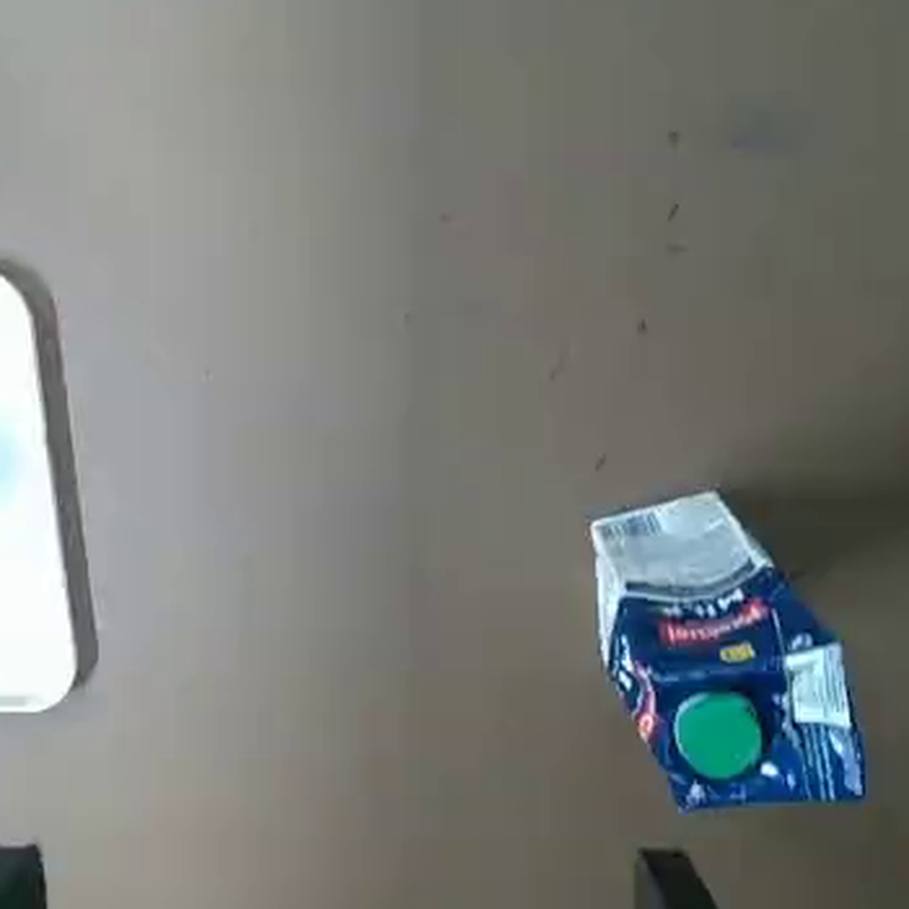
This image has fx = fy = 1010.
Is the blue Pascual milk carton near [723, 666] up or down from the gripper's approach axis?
down
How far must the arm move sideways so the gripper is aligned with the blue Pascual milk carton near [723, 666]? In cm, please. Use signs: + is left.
-12.9
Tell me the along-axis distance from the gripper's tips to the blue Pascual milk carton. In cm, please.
22.1
